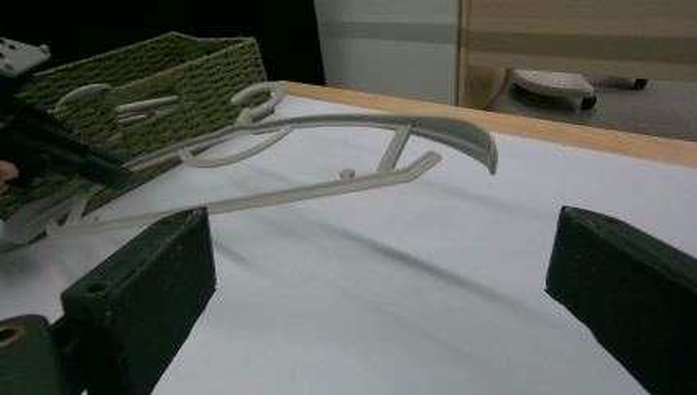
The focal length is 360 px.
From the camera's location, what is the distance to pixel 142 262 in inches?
2.59

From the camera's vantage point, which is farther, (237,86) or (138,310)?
(237,86)

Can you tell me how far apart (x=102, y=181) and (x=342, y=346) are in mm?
268

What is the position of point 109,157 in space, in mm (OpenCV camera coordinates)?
(-224, -37, 334)

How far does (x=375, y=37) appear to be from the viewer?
1.61 meters

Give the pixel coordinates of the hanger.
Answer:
(395, 148)

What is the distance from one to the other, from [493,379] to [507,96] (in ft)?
6.36

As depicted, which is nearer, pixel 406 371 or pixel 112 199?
pixel 406 371

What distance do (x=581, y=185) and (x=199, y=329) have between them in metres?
0.37

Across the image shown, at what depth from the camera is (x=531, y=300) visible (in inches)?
10.04

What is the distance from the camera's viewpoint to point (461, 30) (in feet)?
4.60

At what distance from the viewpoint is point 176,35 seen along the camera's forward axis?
665 mm

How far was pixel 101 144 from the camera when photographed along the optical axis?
42.1 cm

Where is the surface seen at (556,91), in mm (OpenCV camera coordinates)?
(980, -496, 1669)

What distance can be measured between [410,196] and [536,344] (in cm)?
17.9

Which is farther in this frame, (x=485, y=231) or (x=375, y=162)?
(x=375, y=162)

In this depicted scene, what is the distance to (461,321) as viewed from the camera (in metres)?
0.25

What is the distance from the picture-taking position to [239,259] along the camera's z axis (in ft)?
1.09
